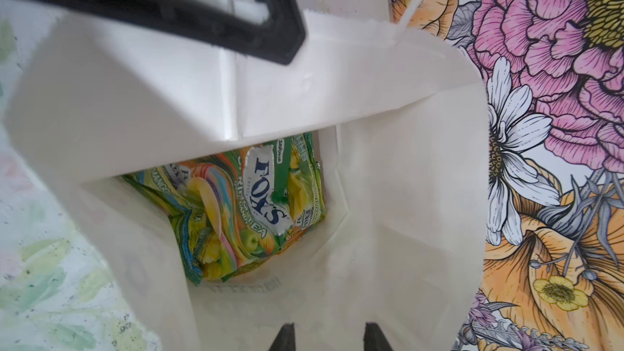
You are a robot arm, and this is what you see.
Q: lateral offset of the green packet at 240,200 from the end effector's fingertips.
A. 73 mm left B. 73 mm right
A.
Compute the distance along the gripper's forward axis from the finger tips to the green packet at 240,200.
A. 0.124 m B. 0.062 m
A.
